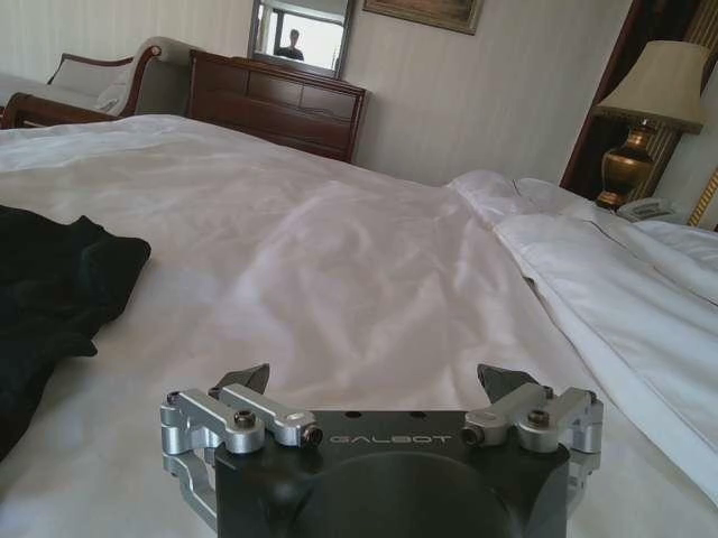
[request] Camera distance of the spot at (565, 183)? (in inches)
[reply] 126 inches
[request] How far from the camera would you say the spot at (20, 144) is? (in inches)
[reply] 32 inches
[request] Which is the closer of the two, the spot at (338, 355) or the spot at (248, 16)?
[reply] The spot at (338, 355)
